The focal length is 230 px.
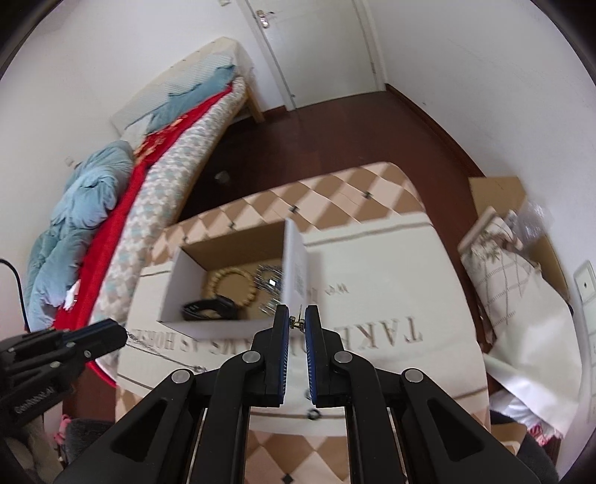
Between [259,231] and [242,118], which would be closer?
[259,231]

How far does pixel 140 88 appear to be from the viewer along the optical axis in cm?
141.8

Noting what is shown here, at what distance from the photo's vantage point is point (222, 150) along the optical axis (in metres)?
1.757

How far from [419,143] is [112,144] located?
68.38 inches

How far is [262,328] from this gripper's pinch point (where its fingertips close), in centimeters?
11.4

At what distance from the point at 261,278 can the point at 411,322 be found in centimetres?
20.2

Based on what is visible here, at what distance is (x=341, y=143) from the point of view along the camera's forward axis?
1.246m

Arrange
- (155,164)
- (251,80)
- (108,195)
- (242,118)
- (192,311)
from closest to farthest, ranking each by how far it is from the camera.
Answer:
(192,311)
(108,195)
(155,164)
(251,80)
(242,118)

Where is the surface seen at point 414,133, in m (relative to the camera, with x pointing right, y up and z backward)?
(0.714, 0.723, -1.120)

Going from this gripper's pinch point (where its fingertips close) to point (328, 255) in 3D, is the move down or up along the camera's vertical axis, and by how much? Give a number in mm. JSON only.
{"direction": "up", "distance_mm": 33}

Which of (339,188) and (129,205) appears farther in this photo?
(129,205)

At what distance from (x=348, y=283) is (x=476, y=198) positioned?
54.3 centimetres

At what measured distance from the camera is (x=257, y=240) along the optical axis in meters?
0.300

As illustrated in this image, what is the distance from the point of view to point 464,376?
16.4 cm

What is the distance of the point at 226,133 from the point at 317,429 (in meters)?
2.402

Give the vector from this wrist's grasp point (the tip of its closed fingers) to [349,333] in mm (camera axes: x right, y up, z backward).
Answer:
(58, -52, -109)

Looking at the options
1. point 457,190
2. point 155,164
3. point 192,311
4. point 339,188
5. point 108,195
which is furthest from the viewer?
point 457,190

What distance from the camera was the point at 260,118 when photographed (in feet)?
6.050

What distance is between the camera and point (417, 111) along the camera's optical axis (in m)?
1.192

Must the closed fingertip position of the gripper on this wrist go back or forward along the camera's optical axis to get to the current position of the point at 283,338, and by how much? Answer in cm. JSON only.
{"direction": "back", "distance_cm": 3.8}

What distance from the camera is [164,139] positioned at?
1060 millimetres

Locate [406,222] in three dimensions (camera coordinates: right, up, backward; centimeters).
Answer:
(15.3, 4.2, -29.1)

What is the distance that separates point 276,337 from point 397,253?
0.230 m

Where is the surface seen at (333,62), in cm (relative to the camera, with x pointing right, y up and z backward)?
(31.5, 161.4, -142.8)

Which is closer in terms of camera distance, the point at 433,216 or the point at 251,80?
the point at 433,216

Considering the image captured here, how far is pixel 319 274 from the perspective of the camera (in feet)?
0.961

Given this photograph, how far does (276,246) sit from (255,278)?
0.180ft
